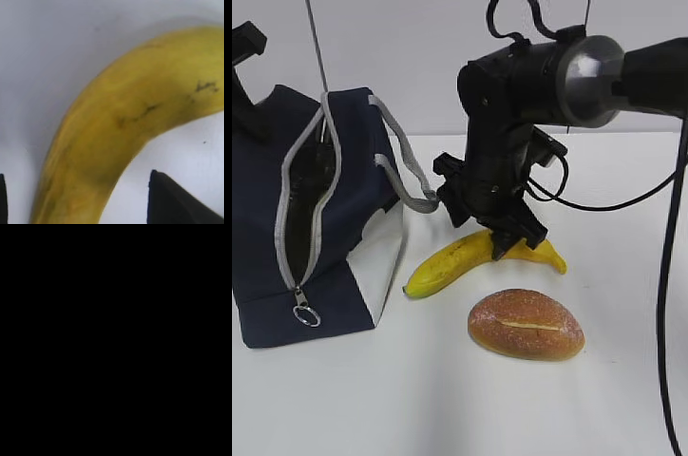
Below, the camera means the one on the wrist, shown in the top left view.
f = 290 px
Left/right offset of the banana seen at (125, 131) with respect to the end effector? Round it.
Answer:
2 centimeters to the right.
